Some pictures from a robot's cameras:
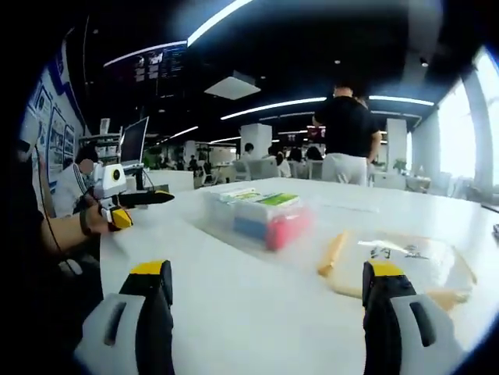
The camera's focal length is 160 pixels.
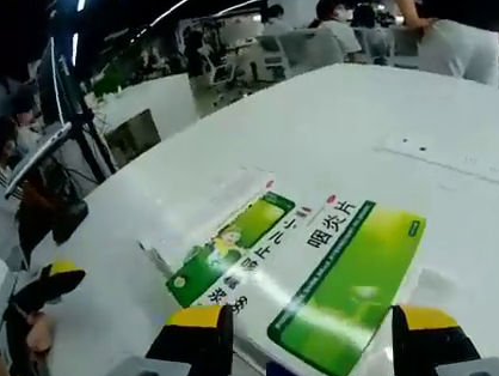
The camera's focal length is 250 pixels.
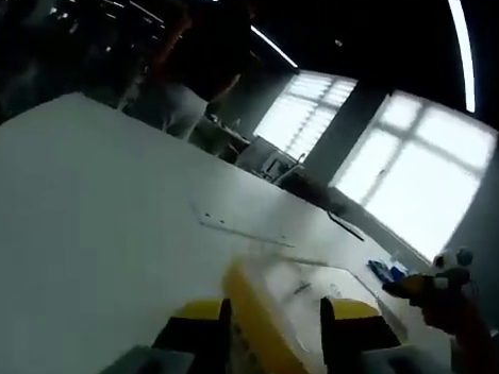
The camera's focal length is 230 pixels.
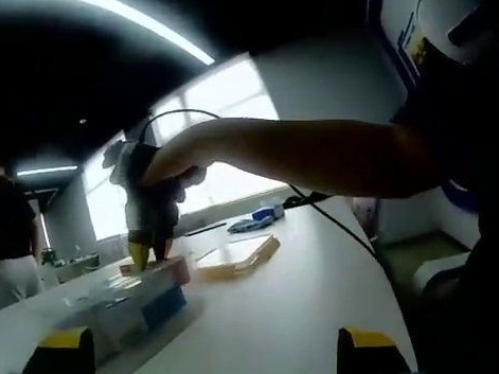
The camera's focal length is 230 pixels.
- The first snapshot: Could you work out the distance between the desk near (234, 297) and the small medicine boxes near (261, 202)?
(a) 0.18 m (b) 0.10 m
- a
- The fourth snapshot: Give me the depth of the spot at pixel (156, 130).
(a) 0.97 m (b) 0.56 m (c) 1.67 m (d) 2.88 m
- d
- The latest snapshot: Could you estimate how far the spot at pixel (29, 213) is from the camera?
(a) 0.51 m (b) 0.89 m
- b
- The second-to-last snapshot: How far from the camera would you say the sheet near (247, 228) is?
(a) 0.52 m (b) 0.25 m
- a
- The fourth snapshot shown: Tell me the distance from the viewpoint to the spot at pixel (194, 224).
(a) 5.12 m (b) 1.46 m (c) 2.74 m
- c
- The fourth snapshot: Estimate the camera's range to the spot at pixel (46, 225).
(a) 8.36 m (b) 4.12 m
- b
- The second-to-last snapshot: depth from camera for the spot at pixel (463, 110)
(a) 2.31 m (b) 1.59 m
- b
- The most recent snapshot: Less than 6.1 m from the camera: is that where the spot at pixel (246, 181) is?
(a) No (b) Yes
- b
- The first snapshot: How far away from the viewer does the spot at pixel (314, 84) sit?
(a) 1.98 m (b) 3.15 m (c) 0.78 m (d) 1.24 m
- b
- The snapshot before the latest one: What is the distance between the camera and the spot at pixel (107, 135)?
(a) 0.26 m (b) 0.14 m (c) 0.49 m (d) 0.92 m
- c
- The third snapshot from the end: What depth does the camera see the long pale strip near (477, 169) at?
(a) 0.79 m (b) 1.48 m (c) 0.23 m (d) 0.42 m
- c
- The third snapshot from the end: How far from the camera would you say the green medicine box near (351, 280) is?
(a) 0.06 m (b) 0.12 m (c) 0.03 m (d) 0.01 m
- b
